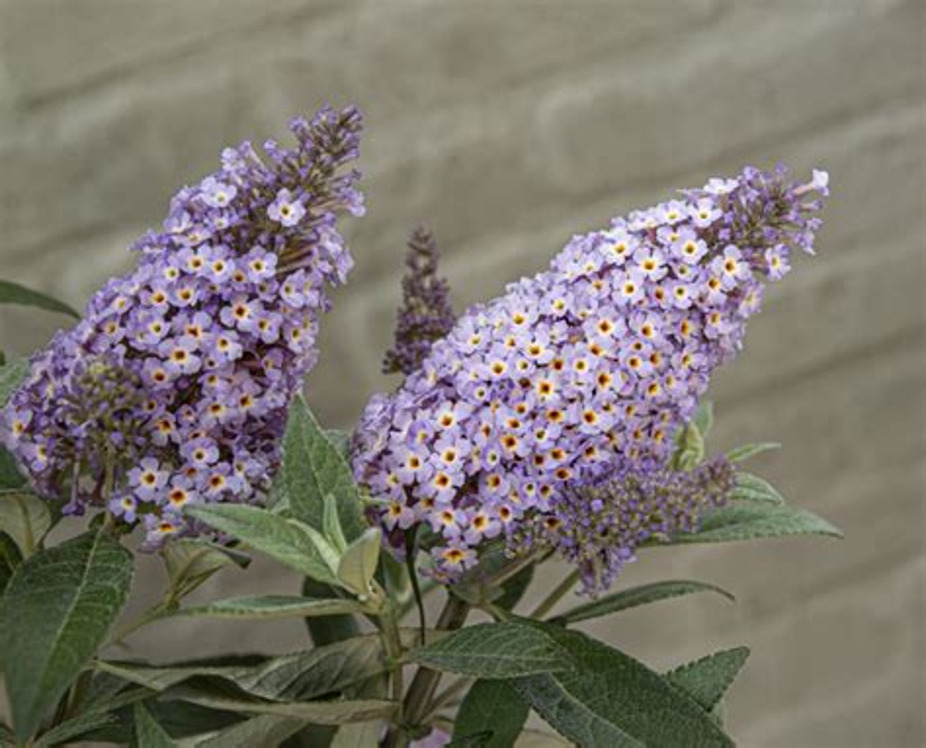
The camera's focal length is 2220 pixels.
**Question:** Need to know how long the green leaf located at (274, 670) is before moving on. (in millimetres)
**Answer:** approximately 78 mm

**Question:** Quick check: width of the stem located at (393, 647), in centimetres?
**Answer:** approximately 0.5 cm

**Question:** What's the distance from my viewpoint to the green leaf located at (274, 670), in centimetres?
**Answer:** approximately 60.0 cm

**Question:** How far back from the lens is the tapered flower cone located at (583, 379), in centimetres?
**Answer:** approximately 56.8 cm

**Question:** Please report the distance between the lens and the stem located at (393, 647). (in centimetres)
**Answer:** approximately 60.8 cm

